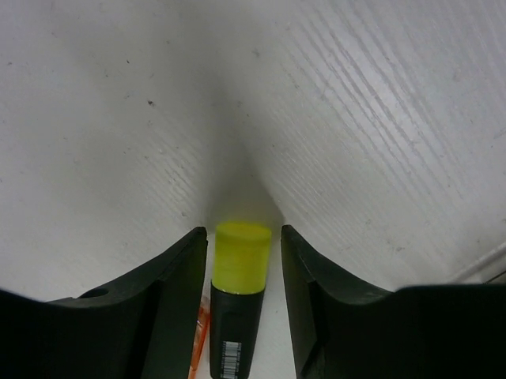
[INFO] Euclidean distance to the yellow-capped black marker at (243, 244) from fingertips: 0.008 m
